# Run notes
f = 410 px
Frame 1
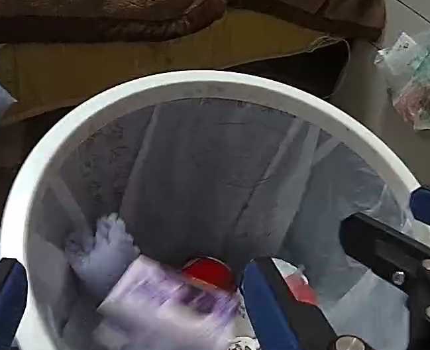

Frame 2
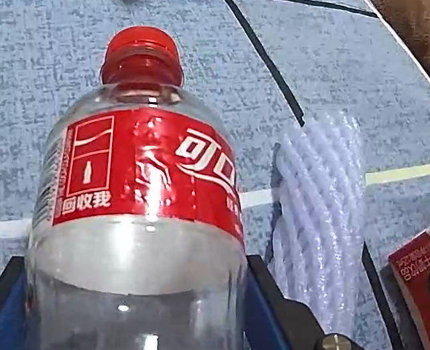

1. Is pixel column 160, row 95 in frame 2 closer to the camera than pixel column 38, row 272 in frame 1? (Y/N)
Y
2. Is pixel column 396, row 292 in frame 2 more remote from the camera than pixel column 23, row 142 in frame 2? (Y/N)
Y
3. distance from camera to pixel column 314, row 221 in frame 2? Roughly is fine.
141 millimeters
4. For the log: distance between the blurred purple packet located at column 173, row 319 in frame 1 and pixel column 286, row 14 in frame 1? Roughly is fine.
699 millimeters
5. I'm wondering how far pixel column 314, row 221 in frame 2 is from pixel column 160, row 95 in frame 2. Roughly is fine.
68 millimeters
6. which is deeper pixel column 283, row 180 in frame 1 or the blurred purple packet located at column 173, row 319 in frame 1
pixel column 283, row 180 in frame 1
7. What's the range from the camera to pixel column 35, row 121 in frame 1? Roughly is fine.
619 millimeters
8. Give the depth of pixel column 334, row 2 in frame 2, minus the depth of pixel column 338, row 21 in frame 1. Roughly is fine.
-547 millimeters
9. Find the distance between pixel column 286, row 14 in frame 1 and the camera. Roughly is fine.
761 millimeters
